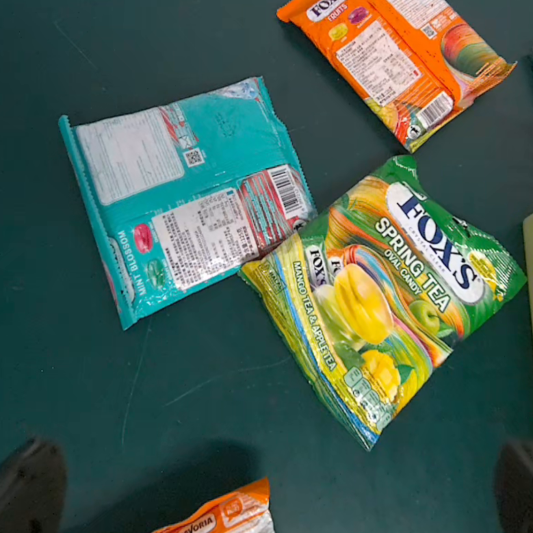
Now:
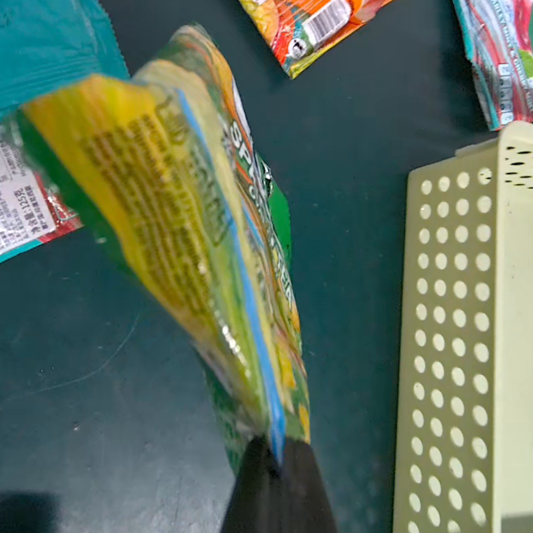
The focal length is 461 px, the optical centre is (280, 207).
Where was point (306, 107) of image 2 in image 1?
[425, 174]
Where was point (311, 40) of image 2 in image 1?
[424, 125]
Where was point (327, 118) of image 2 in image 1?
[444, 181]
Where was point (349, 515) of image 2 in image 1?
hidden
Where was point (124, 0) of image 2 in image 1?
[294, 115]
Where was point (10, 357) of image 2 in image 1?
[230, 343]
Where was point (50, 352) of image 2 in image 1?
[255, 342]
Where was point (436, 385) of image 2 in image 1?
out of view
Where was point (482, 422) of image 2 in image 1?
out of view
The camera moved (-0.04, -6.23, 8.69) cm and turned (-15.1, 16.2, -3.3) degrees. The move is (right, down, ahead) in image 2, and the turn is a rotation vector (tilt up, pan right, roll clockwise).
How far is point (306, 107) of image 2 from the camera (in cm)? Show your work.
Match in image 1: (425, 174)
Lens distortion: small, but non-square pixels can throw off triangulation
Depth by eye ≈ 28.0 cm
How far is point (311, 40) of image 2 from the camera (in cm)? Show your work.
Match in image 1: (424, 125)
Lens distortion: small, but non-square pixels can throw off triangulation
Depth by eye ≈ 26.8 cm
